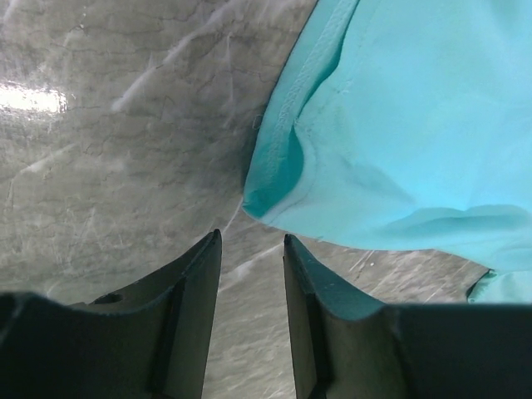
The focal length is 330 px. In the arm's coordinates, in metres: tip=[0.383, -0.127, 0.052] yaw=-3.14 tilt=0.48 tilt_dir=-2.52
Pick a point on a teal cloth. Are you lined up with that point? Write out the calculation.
Teal cloth: at (394, 141)
Spot straight below the gripper: (226, 194)
Offset right in the picture ≈ 0.107 m
Offset up in the picture ≈ 0.017 m
Picture right, in the arm's axes = (cos(yaw), sin(yaw)) = (cos(-3.14), sin(-3.14)) = (-1.000, -0.002)
Picture up, in the arm's axes = (-sin(yaw), cos(yaw)) = (0.002, -1.000)
Move = offset right × picture right + offset up × picture up = 0.107 × (-1.000, -0.002) + 0.017 × (0.002, -1.000) = (-0.107, -0.017) m
Goal = tip + move = (0.383, -0.127) + (-0.107, -0.017) = (0.276, -0.144) m
Distance to move = √((-0.107)² + (-0.017)²) = 0.108 m
Lined up (within 0.02 m)? 0.108 ≥ 0.02, so no
